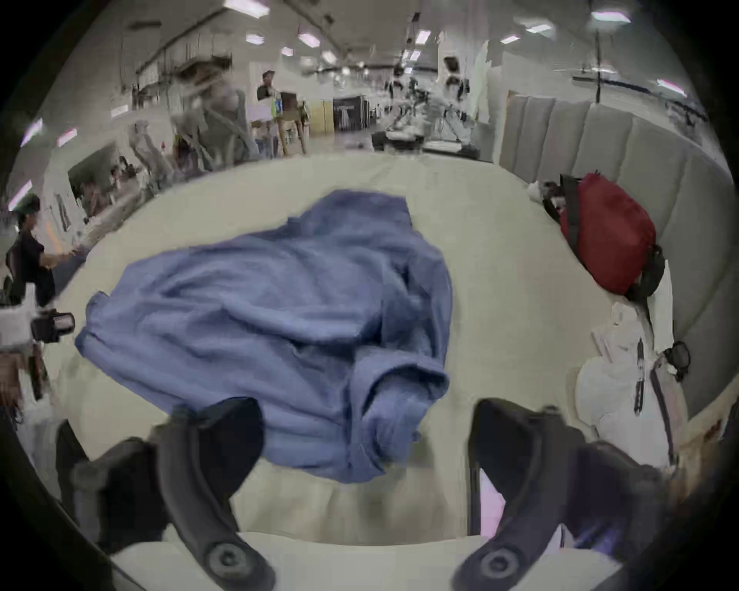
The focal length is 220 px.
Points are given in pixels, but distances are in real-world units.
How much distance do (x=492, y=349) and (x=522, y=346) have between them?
0.119 feet

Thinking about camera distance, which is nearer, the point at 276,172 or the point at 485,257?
the point at 485,257

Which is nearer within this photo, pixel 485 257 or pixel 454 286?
pixel 454 286

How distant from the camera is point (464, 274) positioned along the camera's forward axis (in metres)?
0.255

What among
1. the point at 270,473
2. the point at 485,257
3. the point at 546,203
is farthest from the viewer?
the point at 546,203

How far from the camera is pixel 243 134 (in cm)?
97.7

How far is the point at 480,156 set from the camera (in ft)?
8.516

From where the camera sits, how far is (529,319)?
0.667ft

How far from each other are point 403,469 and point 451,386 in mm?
76

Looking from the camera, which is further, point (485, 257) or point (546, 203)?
point (546, 203)

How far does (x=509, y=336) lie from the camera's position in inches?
7.55

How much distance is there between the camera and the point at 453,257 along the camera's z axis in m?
0.278

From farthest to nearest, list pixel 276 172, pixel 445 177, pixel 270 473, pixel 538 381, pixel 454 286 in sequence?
pixel 276 172, pixel 445 177, pixel 454 286, pixel 538 381, pixel 270 473

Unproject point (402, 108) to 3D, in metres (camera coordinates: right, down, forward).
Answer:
(0.499, -2.920, 2.579)

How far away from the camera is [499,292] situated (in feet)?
0.766

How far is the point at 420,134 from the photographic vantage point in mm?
2918

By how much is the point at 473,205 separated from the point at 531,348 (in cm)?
33.6

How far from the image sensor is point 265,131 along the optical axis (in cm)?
120.5

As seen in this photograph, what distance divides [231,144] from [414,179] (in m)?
1.265

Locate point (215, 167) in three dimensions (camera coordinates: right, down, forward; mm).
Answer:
(-1012, -843, 1041)

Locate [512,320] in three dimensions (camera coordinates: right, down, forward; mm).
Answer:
(155, 27, 205)

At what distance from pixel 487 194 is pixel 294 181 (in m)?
0.520

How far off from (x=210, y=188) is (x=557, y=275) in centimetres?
108.2
